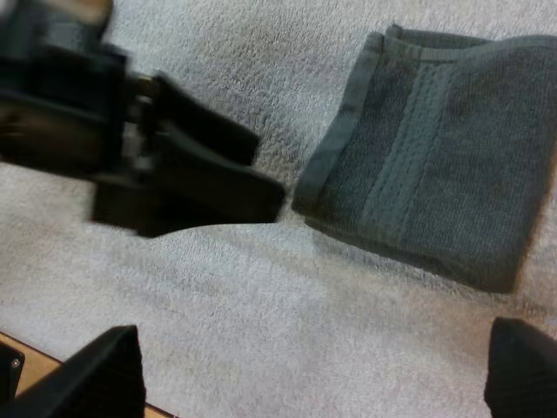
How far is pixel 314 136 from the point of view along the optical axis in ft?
1.29

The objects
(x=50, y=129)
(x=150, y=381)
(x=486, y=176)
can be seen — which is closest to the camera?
(x=50, y=129)

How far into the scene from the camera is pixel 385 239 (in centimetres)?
34.7

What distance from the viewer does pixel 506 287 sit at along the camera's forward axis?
32.1 cm

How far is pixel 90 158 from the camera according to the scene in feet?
0.82

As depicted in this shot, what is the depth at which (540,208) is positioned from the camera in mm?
322

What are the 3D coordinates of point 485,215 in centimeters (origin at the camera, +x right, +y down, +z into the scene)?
(12.1, -0.1, 32.3)

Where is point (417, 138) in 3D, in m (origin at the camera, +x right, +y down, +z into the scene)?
(0.087, -0.052, 0.350)

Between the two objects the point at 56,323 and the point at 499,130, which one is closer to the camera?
the point at 499,130

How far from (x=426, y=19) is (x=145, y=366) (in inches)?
13.38

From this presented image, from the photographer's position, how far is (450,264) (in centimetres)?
33.2

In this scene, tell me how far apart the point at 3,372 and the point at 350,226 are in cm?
35.4

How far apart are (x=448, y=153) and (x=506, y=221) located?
0.180 feet

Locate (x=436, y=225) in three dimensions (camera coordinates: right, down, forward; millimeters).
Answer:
(95, 6, 333)

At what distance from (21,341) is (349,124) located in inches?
14.45

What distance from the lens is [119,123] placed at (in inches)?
9.97

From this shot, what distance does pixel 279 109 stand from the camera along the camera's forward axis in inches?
16.14

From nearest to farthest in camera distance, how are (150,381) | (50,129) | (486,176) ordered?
(50,129)
(486,176)
(150,381)

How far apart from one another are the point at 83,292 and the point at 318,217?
238 mm

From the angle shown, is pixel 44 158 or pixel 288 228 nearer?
pixel 44 158

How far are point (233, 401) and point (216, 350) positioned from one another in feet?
0.13

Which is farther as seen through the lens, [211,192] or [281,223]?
[281,223]

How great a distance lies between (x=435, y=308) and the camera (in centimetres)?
34.3
